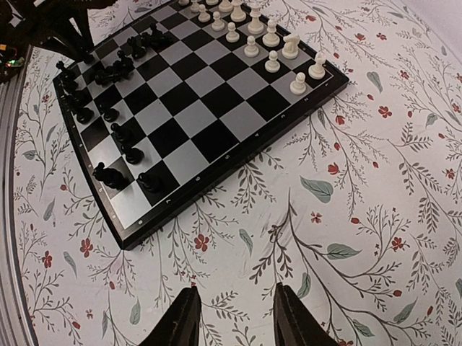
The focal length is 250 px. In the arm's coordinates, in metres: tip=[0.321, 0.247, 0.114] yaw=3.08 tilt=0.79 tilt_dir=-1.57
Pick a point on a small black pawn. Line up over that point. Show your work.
Small black pawn: at (133, 155)
Spot straight below the gripper: (244, 276)
Error right in the picture ≈ -0.097 m
Error up in the picture ≈ 0.106 m
Picture right, in the arm's axes = (cos(yaw), sin(yaw)) = (cos(3.08), sin(3.08)) = (-0.998, 0.062)
Picture up, in the arm's axes = (-sin(yaw), cos(yaw)) = (-0.062, -0.998)
Move = error right · picture right + error up · picture up = -0.097 · (-0.998, 0.062) + 0.106 · (-0.062, -0.998) = (0.090, -0.112) m
New position = tip + move = (0.321, 0.247) + (0.090, -0.112) = (0.411, 0.135) m
Length of the move = √(0.090² + (-0.112)²) = 0.144 m
Already lined up (within 0.02 m)? 0.144 ≥ 0.02, so no
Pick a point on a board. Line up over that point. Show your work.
Board: at (201, 106)
Spot straight below the gripper: (244, 276)
Error right in the picture ≈ -0.036 m
Error up in the picture ≈ 0.156 m
Picture right, in the arm's axes = (cos(yaw), sin(yaw)) = (cos(3.08), sin(3.08)) = (-0.998, 0.062)
Picture up, in the arm's axes = (-sin(yaw), cos(yaw)) = (-0.062, -0.998)
Move = error right · picture right + error up · picture up = -0.036 · (-0.998, 0.062) + 0.156 · (-0.062, -0.998) = (0.026, -0.158) m
New position = tip + move = (0.321, 0.247) + (0.026, -0.158) = (0.347, 0.089) m
Length of the move = √(0.026² + (-0.158)²) = 0.160 m
Already lined up (within 0.02 m)? 0.160 ≥ 0.02, so no
